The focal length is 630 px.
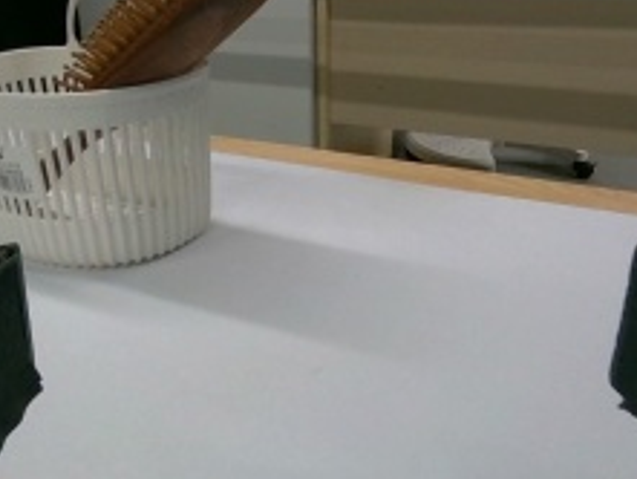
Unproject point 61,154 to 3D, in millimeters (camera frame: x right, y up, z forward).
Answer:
(-129, 43, 303)

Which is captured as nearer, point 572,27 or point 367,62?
point 572,27

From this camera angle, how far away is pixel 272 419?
0.239m

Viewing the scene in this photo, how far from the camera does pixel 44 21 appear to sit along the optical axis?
1.522m

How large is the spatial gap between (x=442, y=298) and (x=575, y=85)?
118.8cm

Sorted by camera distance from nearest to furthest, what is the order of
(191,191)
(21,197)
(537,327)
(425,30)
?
(537,327)
(21,197)
(191,191)
(425,30)

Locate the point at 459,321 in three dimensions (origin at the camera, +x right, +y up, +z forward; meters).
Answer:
(0.065, -0.038, 0.298)

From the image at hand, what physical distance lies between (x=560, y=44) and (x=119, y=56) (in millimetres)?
1227

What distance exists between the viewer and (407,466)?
0.220 meters

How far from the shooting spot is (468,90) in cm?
143.9

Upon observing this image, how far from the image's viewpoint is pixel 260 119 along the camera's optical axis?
5.399 ft

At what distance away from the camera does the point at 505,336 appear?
0.944 ft

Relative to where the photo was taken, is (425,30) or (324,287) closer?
(324,287)

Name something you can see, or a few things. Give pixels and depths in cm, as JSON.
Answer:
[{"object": "small white slatted basket", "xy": [90, 163], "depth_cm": 30.8}, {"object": "brown wooden hairbrush", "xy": [168, 12], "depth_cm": 27.3}]

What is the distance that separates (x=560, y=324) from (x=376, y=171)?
265mm

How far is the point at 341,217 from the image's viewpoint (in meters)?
0.402

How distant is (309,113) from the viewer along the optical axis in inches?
62.60

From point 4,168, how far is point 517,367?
0.267m
